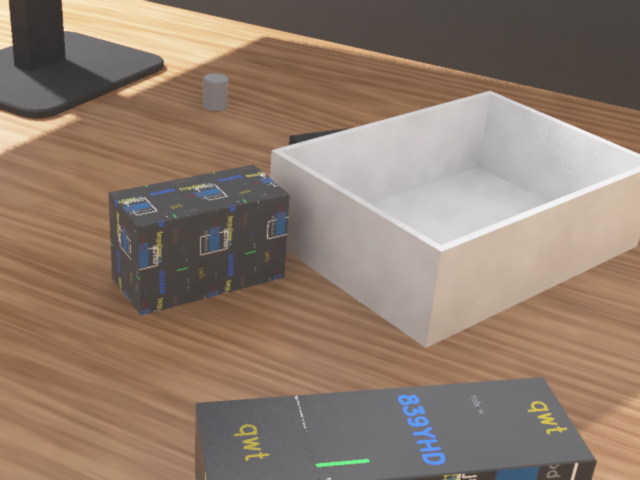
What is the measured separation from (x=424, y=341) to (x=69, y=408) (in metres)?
0.246

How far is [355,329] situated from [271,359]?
0.072m

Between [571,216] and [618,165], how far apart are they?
11.4 cm

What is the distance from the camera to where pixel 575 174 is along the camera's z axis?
84.9cm

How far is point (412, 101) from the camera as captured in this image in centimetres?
108.6

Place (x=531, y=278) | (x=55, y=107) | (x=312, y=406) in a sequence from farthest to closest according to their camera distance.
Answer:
(x=55, y=107), (x=531, y=278), (x=312, y=406)

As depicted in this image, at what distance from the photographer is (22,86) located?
39.91 inches

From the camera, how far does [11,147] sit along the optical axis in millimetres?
906

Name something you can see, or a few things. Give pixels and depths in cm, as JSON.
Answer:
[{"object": "cylinder", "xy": [215, 92], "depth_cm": 100.6}]

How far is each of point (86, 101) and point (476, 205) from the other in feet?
1.420

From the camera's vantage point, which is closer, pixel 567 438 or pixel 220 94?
pixel 567 438

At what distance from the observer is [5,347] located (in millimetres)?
639

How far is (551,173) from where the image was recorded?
34.23 inches

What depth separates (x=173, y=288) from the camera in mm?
686

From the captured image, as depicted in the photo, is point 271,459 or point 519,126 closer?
point 271,459

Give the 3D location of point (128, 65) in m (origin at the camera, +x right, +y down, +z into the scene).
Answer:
(-0.220, -0.200, 1.092)

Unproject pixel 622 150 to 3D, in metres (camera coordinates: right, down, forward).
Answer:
(0.256, -0.076, 0.805)

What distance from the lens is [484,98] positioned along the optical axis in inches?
35.28
